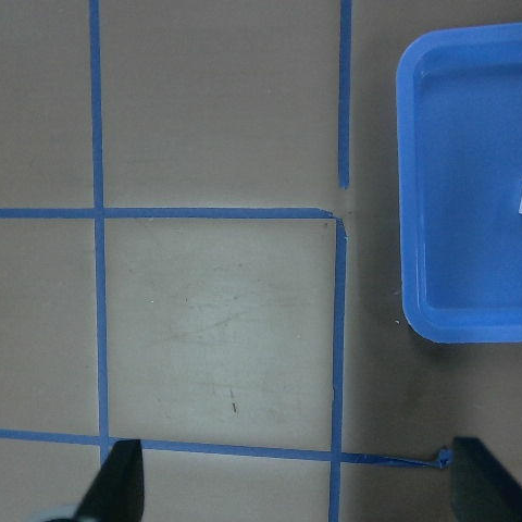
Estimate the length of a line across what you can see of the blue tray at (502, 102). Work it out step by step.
Physical size: about 26.2 cm
Opposite edges: (500, 25), (507, 340)
Apparent size = sqrt((507 - 500)^2 + (340 - 25)^2) = 315 px
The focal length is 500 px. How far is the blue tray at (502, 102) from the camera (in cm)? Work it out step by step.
Depth = focal length * physical size / apparent size = 500 * 26.2 / 315 = 41.6 cm
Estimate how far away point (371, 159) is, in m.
0.466
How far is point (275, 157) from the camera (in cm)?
47.8
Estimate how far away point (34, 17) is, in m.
0.496
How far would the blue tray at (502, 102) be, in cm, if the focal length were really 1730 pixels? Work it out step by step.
Depth = focal length * physical size / apparent size = 1730 * 26.2 / 315 = 143.9 cm
